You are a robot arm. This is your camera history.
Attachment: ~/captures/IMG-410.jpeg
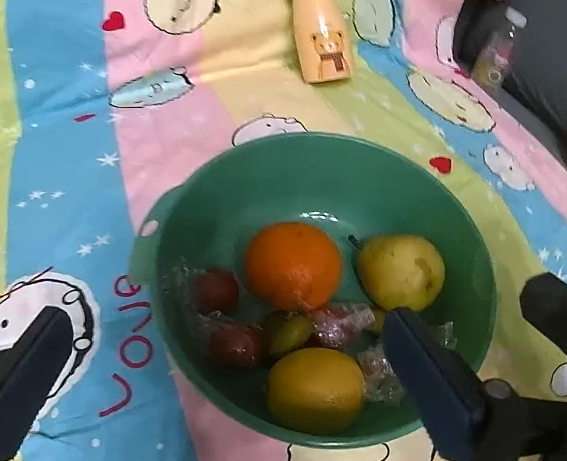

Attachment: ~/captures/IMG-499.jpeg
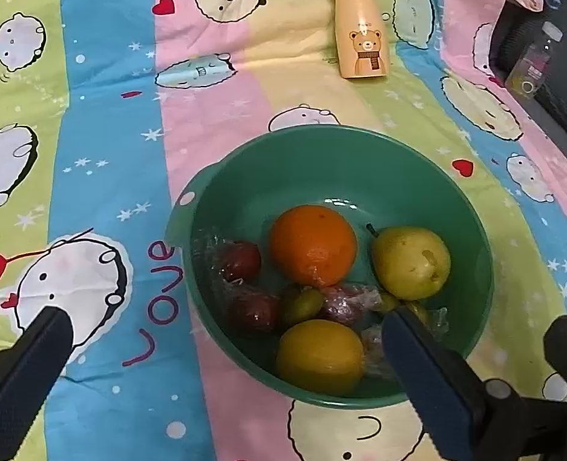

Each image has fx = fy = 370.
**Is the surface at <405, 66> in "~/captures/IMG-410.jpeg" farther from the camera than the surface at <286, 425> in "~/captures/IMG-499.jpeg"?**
yep

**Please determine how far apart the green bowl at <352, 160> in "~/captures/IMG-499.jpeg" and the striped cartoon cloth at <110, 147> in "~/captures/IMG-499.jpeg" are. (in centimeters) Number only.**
24.2

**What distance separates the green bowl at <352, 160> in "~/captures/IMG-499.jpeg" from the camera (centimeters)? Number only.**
29.7

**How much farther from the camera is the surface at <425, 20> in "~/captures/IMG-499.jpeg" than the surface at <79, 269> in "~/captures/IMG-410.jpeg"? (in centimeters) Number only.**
25.1

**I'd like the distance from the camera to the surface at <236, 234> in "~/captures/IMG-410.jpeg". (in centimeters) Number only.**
26.1

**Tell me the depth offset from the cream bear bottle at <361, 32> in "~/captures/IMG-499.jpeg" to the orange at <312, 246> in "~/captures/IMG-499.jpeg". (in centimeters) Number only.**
-15.3

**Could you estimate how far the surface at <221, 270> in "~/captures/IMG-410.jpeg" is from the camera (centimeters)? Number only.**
24.7

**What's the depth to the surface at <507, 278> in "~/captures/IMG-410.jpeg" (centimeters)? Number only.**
30.3

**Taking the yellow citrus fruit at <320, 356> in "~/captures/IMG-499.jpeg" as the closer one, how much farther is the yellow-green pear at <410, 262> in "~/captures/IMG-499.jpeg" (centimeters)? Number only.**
4.2

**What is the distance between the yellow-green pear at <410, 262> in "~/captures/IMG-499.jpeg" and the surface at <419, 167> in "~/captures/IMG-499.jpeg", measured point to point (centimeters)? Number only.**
7.7

